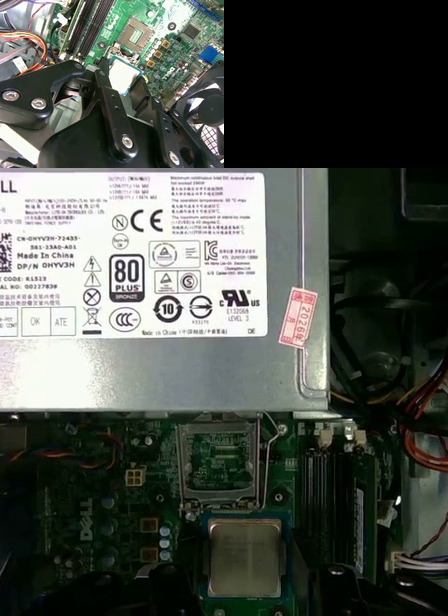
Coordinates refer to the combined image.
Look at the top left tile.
Judging by the image, how wide do you think the open socket at (134,34) is? Reply in plain English.
Answer:
It measures about 0.040 meters.
In terms of depth, which comes first from the camera: the cpu at (121,73) or the green motherboard at (180,45)? Reply in plain English.
Answer:
The cpu, it seems.
How far away from the viewer does the open socket at (134,34) sit? Reply in plain English.
Answer:
That's 0.205 meters.
what is distance between the cpu at (121,73) and the green motherboard at (180,45)
Reply in plain English.
Answer:
Looks like 0.125 meters.
